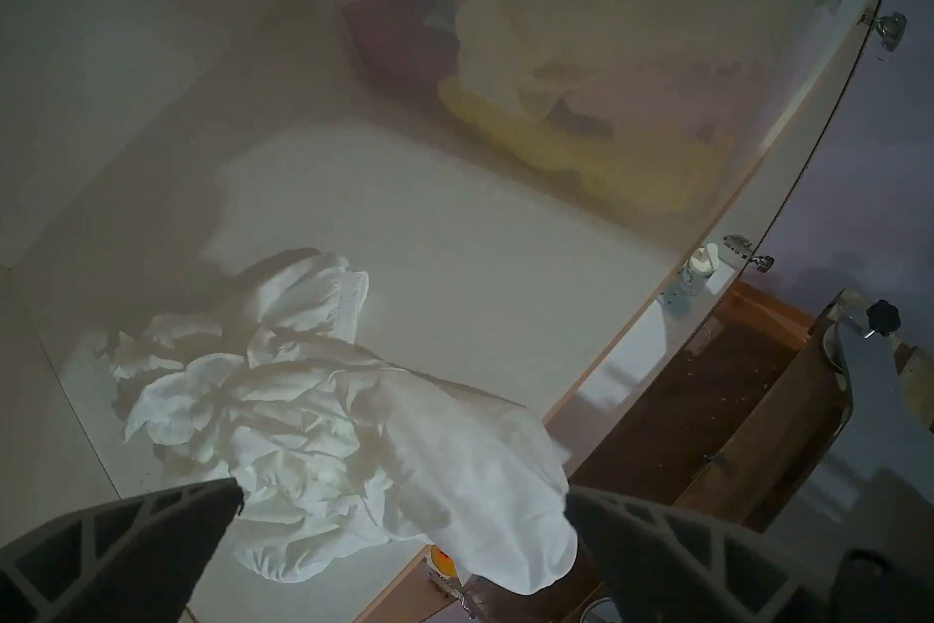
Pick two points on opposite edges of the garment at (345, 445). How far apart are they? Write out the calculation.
Physical size ≈ 15.0 cm
Opposite edges: (245, 565), (409, 370)
Size in the image = sqrt((409 - 245)^2 + (565 - 370)^2) = 255 px
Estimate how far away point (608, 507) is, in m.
0.09
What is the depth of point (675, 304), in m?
1.02
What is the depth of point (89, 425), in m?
0.38
